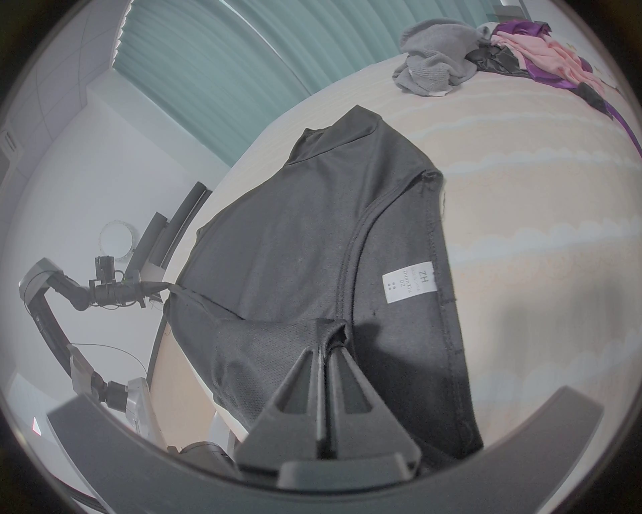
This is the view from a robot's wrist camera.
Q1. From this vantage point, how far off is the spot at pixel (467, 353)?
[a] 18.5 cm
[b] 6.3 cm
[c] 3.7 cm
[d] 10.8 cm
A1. [b]

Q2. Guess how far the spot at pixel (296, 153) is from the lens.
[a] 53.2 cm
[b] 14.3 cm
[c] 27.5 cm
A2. [c]

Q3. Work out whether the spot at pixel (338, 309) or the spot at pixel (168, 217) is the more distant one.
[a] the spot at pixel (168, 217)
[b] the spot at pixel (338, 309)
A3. [a]

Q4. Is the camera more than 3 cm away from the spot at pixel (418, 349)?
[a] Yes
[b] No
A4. [a]

